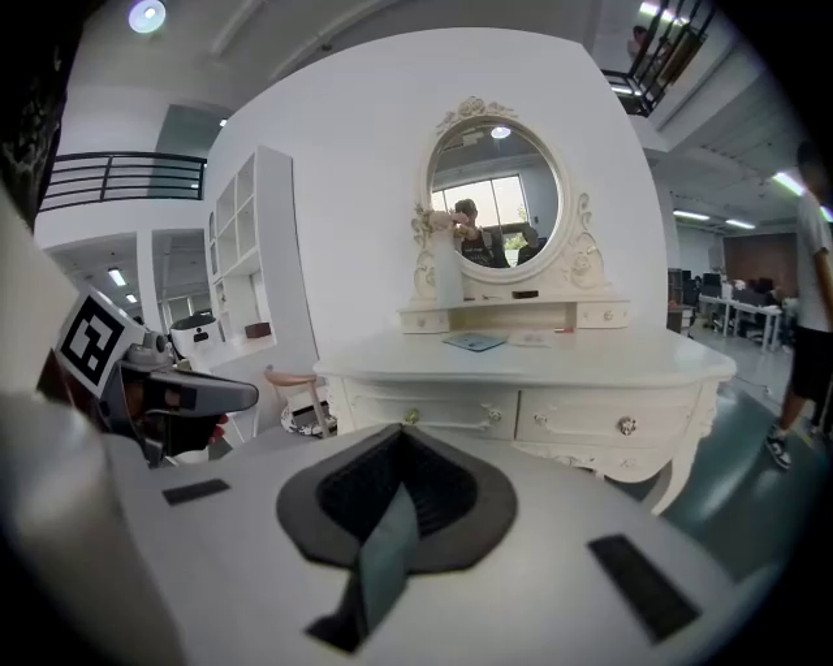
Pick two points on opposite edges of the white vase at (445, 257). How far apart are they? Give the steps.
Physical size ≈ 23.6 cm
Endpoints: (443, 231), (451, 305)
Size in the image = √((451 − 443)² + (305 − 231)²) = 74 px
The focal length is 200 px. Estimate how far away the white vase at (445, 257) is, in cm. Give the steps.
Depth = focal length × physical size ÷ size in the image = 200 × 23.6 ÷ 74 = 63.8 cm
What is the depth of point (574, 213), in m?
0.45
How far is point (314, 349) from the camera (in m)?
1.10
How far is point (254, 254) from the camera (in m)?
0.84
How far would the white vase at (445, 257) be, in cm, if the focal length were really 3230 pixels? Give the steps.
Depth = focal length × physical size ÷ size in the image = 3230 × 23.6 ÷ 74 = 1030.1 cm
